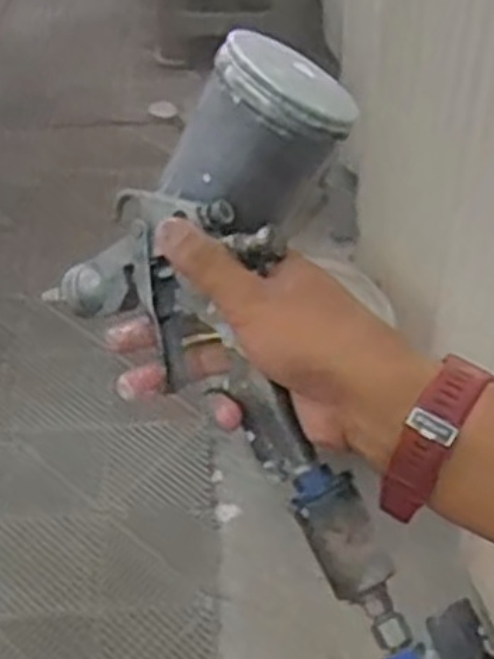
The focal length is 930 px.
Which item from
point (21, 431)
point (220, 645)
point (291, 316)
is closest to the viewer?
point (291, 316)

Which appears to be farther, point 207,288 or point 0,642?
point 0,642

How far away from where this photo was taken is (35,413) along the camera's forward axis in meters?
1.86

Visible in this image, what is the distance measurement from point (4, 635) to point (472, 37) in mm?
1193

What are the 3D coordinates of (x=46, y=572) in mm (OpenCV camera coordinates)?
(-355, 433, 1648)

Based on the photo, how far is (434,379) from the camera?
16.40 inches

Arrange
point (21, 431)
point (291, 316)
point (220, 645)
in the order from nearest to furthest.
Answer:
point (291, 316) < point (220, 645) < point (21, 431)

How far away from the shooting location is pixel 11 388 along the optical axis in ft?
6.25

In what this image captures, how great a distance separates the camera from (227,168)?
0.50m

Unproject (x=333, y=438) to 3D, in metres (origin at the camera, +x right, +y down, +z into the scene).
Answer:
(0.042, 0.053, 0.447)

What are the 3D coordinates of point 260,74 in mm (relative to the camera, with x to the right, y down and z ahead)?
(7, -124, 473)

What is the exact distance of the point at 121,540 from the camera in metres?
1.69

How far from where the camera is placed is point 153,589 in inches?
63.77

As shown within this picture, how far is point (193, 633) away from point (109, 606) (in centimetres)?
15.6

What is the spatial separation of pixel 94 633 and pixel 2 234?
1.04 metres

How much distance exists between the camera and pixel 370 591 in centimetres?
44.8

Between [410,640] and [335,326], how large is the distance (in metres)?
0.16

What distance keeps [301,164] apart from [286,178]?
0.01 m

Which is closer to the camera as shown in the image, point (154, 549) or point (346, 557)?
point (346, 557)

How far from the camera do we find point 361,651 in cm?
152.1

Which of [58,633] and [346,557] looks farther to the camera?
[58,633]

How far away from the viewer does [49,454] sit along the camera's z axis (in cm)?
181.5

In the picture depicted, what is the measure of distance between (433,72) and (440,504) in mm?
1229
